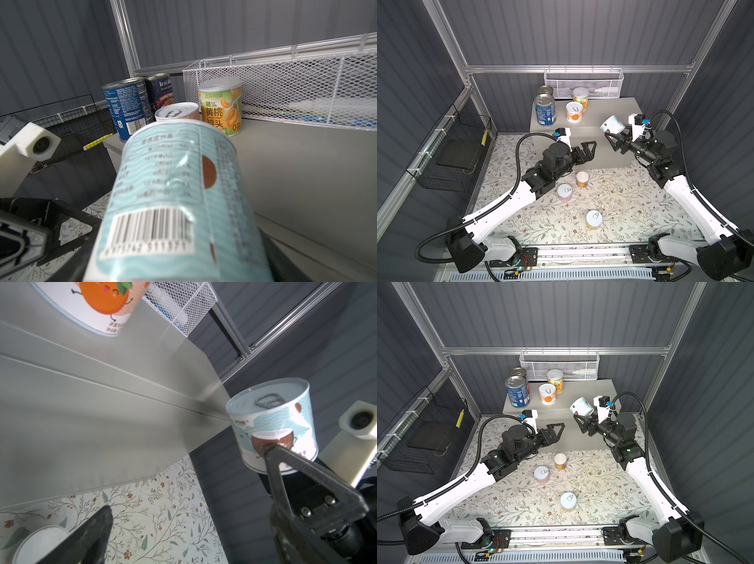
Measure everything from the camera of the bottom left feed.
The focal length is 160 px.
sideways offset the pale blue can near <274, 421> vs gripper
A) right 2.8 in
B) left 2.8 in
A
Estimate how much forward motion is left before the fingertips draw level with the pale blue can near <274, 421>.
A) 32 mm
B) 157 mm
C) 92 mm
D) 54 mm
D
